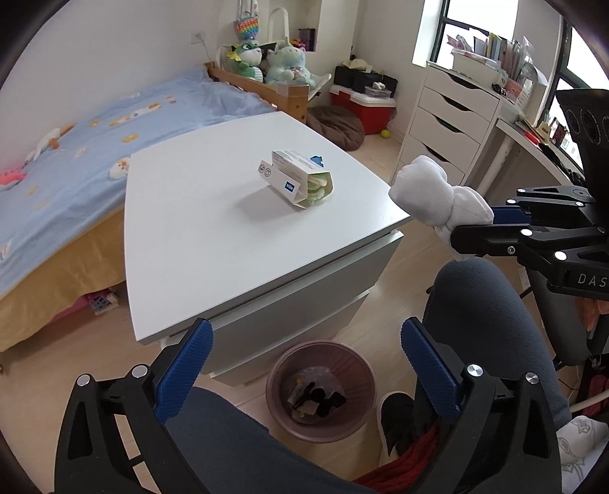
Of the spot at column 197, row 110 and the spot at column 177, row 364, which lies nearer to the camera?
That would be the spot at column 177, row 364.
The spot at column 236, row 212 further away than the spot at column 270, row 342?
No.
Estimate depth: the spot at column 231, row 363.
About 33.8 cm.
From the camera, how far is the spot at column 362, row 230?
25.0 cm.
